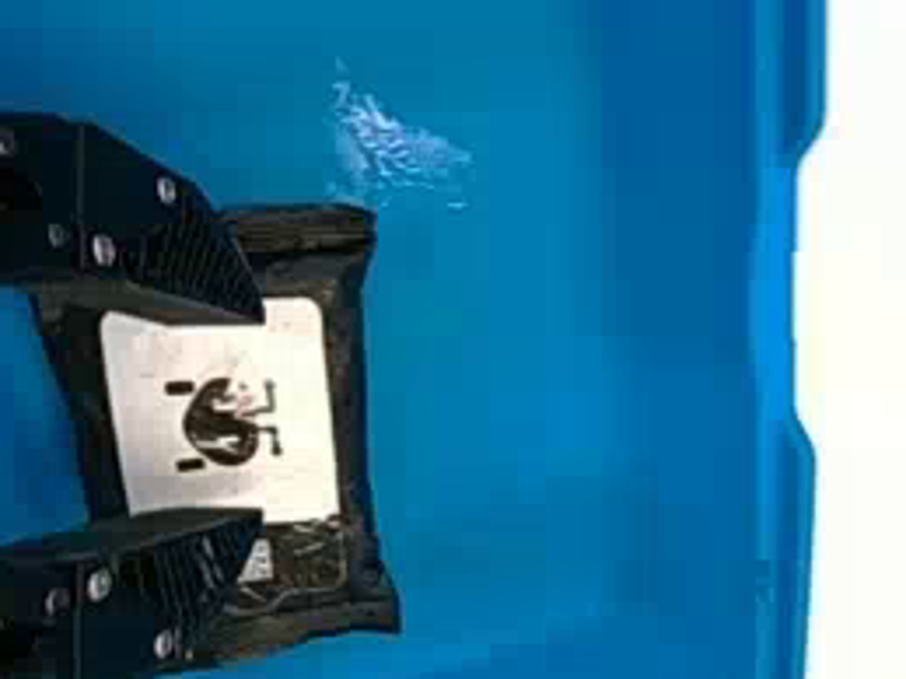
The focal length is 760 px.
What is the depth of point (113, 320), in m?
0.196
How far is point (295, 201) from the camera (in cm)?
22.2
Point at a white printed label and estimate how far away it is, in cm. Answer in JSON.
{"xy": [218, 390], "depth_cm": 21.0}
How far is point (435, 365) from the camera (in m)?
0.253
